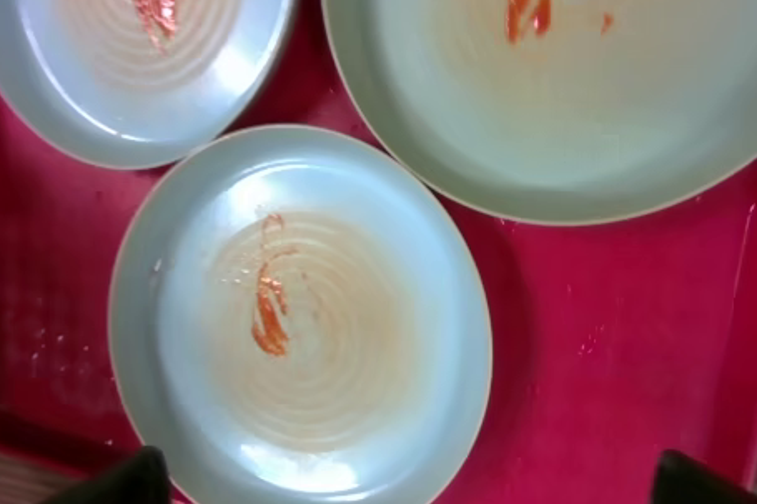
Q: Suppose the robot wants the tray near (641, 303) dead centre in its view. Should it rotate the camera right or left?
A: Right.
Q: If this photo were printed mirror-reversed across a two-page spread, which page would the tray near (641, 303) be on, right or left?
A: Left.
